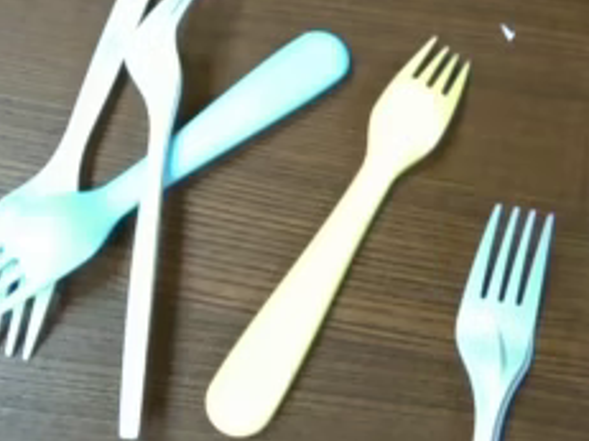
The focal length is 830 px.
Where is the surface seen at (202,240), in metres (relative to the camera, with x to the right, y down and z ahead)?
(-0.031, 0.007, 0.286)

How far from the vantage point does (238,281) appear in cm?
28.2

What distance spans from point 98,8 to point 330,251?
127 millimetres

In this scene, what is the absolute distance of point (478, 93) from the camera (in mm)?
305

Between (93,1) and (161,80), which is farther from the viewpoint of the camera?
(93,1)

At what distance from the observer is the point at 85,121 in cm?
29.5

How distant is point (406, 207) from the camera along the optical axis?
11.46 inches

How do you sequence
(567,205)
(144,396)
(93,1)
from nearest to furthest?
(144,396) → (567,205) → (93,1)

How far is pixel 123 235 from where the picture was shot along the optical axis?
0.937 feet

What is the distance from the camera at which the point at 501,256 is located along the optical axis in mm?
286

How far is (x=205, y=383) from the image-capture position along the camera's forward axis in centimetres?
27.3

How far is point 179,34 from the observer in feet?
1.014

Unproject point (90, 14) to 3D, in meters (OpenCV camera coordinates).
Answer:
(-0.075, -0.077, 0.311)

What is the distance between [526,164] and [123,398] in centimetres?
16.1

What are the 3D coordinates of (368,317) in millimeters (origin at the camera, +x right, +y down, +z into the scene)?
(25, 32, 280)

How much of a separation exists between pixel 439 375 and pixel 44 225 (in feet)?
0.447

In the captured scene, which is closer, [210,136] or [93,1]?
[210,136]

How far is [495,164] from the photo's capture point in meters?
0.296

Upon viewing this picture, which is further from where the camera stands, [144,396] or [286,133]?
[286,133]

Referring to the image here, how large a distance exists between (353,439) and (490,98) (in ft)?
0.437

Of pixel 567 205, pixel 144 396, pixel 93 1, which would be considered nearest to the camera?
pixel 144 396

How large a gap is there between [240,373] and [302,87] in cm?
10.2

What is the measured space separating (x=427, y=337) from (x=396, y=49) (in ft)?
0.357
